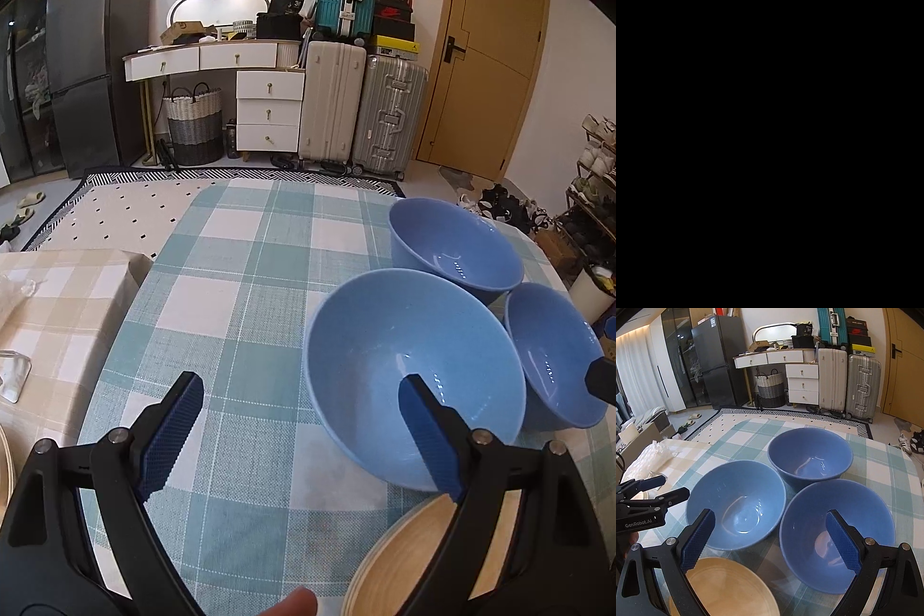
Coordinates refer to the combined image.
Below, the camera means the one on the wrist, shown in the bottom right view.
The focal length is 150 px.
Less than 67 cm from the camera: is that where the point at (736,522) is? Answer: Yes
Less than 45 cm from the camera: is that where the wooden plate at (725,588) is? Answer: Yes
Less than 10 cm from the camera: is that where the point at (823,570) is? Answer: No
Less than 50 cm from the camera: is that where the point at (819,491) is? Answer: Yes
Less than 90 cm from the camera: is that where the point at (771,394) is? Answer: No
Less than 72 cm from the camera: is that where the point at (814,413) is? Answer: No
